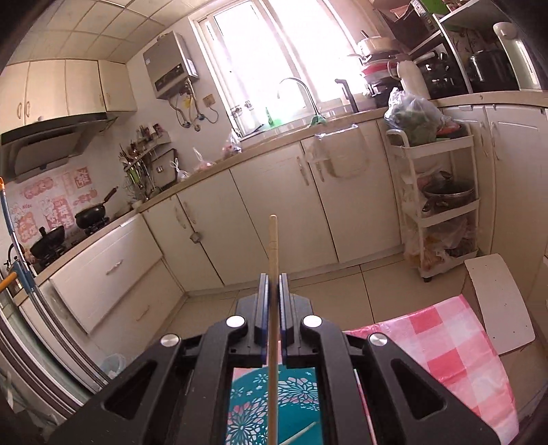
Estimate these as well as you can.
Which sits further from the lens, the spot at (390, 266) or the spot at (356, 130)? Reply in plain English.
Answer: the spot at (390, 266)
Which has more distance from the camera: the spot at (217, 214) or the spot at (294, 177)? Reply in plain English.
Answer: The spot at (217, 214) lies farther out.
I'd like the distance from the camera to the spot at (315, 92). Reply in plain English.
Answer: It's roughly 124.2 cm from the lens.
